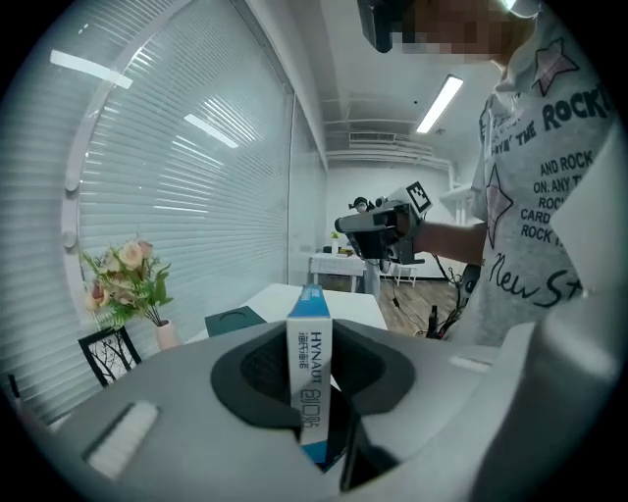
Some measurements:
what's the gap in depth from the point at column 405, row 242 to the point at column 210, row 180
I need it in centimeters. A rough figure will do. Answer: 20 cm
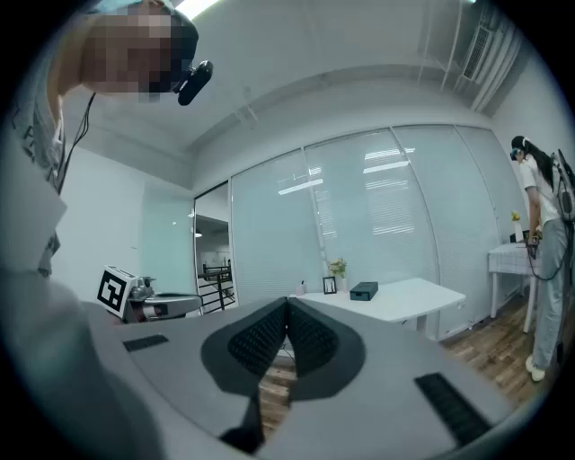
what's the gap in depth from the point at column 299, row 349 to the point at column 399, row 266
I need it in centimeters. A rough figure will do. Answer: 91 cm
